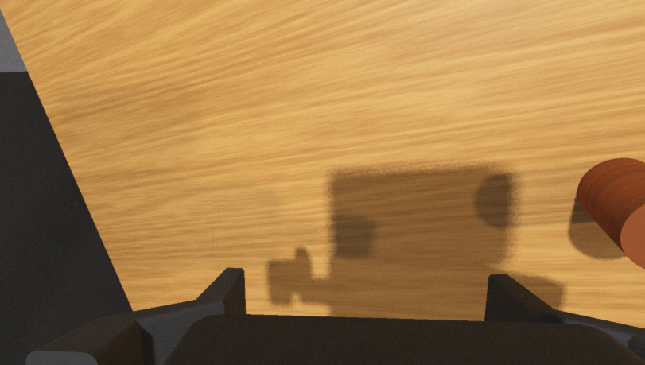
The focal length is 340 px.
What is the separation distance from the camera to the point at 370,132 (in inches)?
6.52

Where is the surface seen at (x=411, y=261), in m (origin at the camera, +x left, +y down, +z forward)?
(-0.048, 0.042, 0.181)

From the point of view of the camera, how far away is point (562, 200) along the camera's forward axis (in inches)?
5.79

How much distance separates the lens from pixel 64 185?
53.9 cm

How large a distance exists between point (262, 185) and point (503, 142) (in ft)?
0.416

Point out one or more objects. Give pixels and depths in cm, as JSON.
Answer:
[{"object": "cylinder", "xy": [625, 207], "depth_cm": 10.9}]

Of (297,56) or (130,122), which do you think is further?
(130,122)

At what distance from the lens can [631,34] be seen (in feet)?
0.401

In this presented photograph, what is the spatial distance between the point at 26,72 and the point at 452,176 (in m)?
0.640

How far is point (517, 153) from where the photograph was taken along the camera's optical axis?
0.482ft

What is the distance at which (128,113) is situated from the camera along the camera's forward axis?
214 mm

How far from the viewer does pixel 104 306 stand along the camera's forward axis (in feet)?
1.890

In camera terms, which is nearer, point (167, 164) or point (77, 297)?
point (167, 164)

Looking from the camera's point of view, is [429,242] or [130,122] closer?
[429,242]

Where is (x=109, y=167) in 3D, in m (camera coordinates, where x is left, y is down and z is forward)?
(0.150, -0.011, 0.236)

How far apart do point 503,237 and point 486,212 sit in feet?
0.049

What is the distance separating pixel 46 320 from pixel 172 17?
0.542 m

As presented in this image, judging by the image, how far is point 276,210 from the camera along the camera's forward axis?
0.655ft
